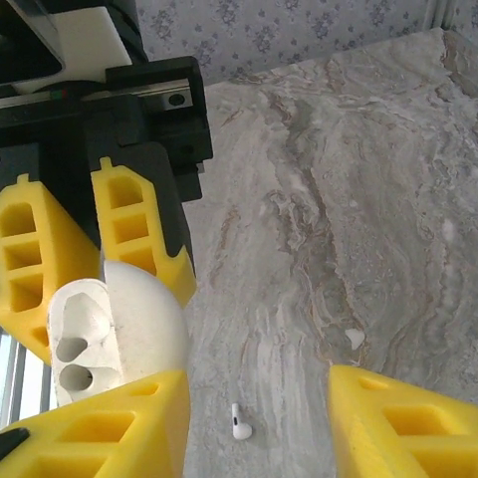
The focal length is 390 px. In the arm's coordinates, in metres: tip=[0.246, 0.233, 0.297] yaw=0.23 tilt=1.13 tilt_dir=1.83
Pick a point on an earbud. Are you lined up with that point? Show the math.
Earbud: at (243, 430)
Going straight down, the gripper lands: below the picture
Error right in the picture ≈ -0.033 m
Error up in the picture ≈ 0.053 m
Picture right, in the arm's axes = (cos(yaw), sin(yaw)) = (cos(0.23), sin(0.23)) = (0.974, 0.228)
Picture up, in the arm's axes = (-sin(yaw), cos(yaw)) = (-0.228, 0.974)
Move = error right × picture right + error up × picture up = -0.033 × (0.974, 0.228) + 0.053 × (-0.228, 0.974) = (-0.044, 0.044) m
Goal = tip + move = (0.246, 0.233) + (-0.044, 0.044) = (0.202, 0.277) m
Distance to move = √((-0.044)² + 0.044²) = 0.062 m
Lined up (within 0.02 m)? 0.062 ≥ 0.02, so no
